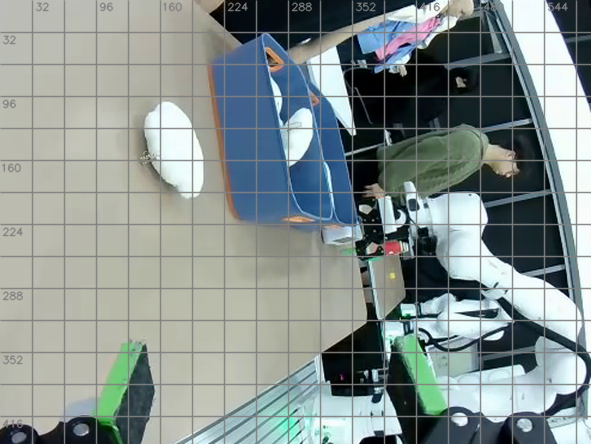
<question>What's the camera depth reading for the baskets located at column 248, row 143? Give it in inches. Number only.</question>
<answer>23.2</answer>
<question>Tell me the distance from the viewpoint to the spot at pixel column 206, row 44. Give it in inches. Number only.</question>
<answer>25.7</answer>
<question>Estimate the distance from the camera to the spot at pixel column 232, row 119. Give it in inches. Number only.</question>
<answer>23.7</answer>
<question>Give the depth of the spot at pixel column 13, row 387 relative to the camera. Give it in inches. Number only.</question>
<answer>9.7</answer>
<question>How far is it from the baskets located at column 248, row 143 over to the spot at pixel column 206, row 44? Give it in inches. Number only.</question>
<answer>8.1</answer>
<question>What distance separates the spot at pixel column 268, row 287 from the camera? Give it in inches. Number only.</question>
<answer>28.2</answer>
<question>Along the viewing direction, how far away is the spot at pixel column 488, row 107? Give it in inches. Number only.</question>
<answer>174.9</answer>
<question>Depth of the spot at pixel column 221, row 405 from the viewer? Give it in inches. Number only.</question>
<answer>20.0</answer>
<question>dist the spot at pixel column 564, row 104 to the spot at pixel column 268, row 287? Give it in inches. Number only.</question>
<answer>173.8</answer>
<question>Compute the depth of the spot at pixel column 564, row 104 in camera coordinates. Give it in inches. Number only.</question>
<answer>150.1</answer>
